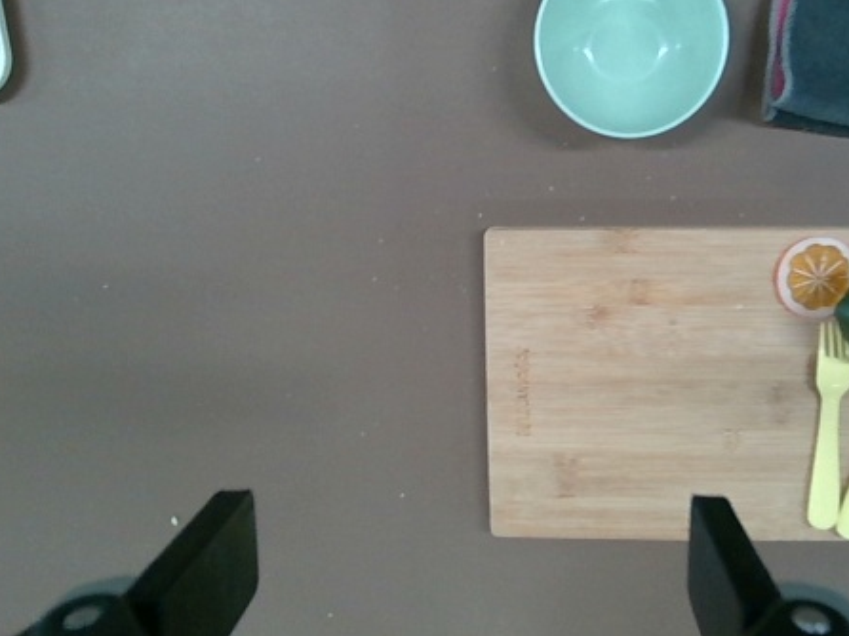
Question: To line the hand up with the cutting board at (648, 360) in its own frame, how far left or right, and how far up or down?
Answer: Move 10.1 centimeters right and 6.7 centimeters down.

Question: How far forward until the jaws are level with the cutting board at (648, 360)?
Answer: 36.5 centimeters from the fingertips.

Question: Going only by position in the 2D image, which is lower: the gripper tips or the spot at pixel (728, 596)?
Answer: In the 2D image, the spot at pixel (728, 596) appears lower than the gripper tips.

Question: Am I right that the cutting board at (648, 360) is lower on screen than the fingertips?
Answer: No.

